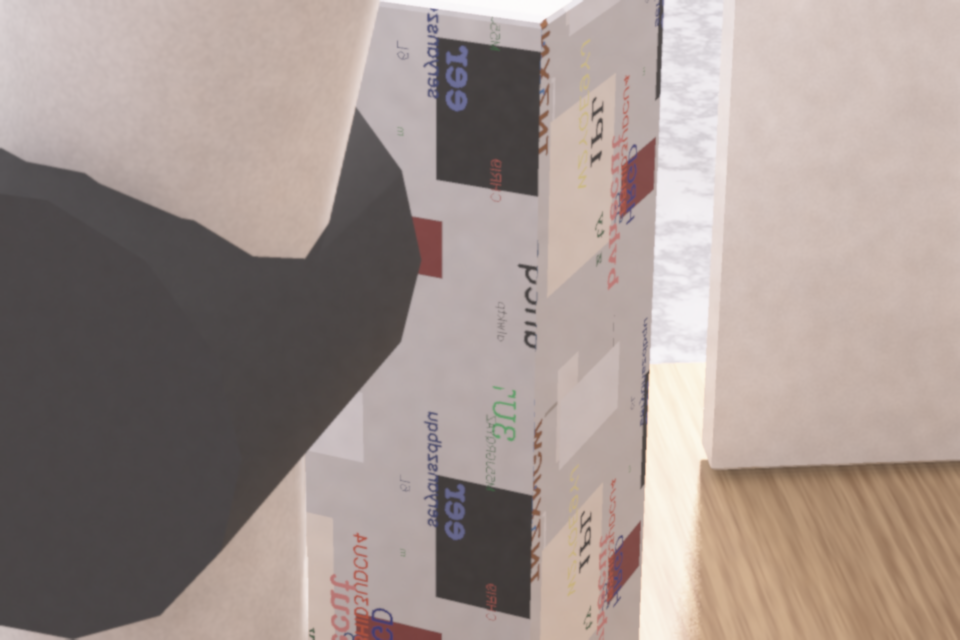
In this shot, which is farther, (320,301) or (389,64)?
(389,64)

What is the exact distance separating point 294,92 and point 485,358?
0.16 m

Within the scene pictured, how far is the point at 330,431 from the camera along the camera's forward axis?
46.9 centimetres

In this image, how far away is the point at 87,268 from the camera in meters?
0.29

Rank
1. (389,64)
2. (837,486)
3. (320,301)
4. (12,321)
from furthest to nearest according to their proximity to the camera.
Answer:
1. (837,486)
2. (389,64)
3. (320,301)
4. (12,321)

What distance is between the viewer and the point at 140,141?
0.962 feet

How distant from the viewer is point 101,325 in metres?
0.29

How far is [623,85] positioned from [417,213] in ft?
0.16

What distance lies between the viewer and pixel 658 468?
62.7 centimetres

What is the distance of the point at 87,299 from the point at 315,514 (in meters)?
0.19

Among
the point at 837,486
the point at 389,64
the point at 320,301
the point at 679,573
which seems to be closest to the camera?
the point at 320,301

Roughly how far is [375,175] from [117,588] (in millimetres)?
70

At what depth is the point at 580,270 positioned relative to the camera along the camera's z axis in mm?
457

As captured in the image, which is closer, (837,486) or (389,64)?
(389,64)

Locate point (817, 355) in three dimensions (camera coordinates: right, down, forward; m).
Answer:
(0.084, 0.009, 0.610)

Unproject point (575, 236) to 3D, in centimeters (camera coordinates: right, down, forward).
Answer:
(1.8, -1.5, 45.2)

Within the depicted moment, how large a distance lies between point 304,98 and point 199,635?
0.08m

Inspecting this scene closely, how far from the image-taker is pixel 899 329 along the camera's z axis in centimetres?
61.0

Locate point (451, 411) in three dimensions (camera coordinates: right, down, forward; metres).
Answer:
(-0.005, 0.017, 0.455)

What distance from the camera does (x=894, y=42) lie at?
57.9 centimetres

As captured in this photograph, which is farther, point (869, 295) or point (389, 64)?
point (869, 295)

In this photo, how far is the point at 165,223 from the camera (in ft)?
0.97

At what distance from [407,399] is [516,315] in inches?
1.21
